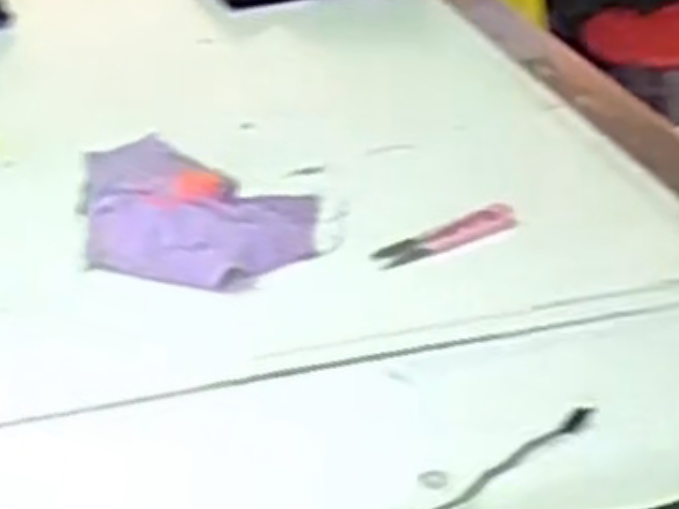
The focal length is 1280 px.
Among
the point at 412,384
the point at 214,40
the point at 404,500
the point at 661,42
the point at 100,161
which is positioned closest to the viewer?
the point at 404,500

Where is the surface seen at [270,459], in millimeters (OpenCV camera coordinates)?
(-35, 102, 640)

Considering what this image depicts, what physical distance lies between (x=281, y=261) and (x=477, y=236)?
0.126m

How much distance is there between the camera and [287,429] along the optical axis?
2.158 ft

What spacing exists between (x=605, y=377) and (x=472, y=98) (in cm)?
39.1

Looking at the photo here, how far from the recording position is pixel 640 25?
2.300 metres

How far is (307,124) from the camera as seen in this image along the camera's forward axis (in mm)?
984

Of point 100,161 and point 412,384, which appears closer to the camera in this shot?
point 412,384

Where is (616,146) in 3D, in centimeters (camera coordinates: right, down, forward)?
(19.9, -7.8, 95.3)

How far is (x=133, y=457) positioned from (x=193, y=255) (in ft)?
0.572

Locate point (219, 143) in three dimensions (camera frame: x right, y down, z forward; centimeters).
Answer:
(-9.2, -8.5, 97.7)

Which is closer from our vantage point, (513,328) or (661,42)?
(513,328)

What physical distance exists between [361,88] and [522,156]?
0.172 m

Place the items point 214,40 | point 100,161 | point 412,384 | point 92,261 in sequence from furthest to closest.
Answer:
point 214,40 > point 100,161 > point 92,261 > point 412,384

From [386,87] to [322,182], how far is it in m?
0.153

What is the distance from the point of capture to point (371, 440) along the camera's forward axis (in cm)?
64.4

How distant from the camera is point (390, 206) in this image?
87.3 cm

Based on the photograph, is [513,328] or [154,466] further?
[513,328]

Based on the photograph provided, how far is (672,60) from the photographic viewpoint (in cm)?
222.3

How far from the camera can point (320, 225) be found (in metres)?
0.856

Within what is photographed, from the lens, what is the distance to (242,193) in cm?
89.4

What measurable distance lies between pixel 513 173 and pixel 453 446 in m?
0.297

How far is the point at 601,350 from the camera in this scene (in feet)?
2.340
